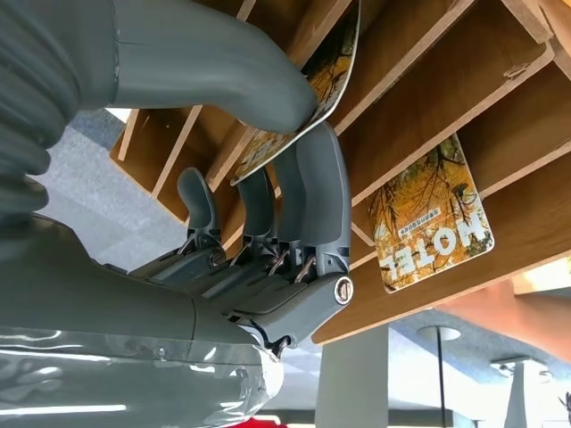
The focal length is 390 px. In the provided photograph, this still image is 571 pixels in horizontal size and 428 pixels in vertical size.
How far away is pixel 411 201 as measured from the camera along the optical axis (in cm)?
14.3

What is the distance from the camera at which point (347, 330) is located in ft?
0.626

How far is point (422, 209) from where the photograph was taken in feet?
0.450

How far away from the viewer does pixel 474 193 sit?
4.68 inches
